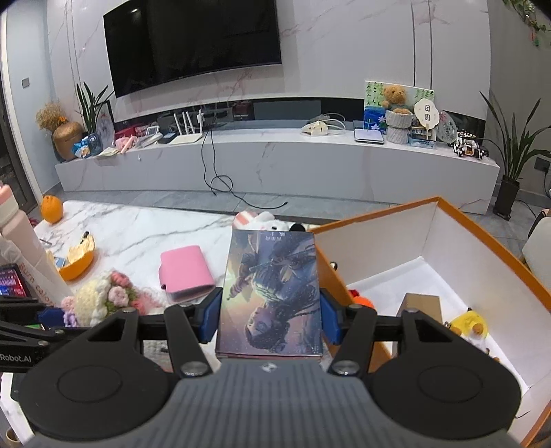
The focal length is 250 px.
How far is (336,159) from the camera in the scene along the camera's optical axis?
1198 millimetres

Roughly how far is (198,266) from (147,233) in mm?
197

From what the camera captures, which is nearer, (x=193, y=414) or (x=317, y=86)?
(x=193, y=414)

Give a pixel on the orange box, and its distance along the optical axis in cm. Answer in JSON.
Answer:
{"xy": [482, 241], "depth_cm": 24.1}

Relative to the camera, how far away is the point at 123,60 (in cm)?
121.7

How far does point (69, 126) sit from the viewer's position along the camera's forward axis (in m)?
1.582

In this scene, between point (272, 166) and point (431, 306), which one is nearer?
point (431, 306)

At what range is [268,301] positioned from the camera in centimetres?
12.6

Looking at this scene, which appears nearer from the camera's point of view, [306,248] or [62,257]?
[306,248]

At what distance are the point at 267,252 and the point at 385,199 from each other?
4.137 ft

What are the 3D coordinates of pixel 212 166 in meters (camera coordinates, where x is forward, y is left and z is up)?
(1.403, 0.329, 0.369)

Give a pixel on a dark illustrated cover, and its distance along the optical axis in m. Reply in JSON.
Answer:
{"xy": [271, 292], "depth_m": 0.130}

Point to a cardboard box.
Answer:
[420,307]

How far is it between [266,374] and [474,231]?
1.082ft

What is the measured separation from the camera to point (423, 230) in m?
0.334

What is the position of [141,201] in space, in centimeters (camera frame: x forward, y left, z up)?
(153.4, 84.9, 20.2)

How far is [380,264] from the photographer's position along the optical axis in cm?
34.3

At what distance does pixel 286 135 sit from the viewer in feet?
4.223

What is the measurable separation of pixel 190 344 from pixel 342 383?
0.045 metres

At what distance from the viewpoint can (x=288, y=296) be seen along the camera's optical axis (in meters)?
0.128
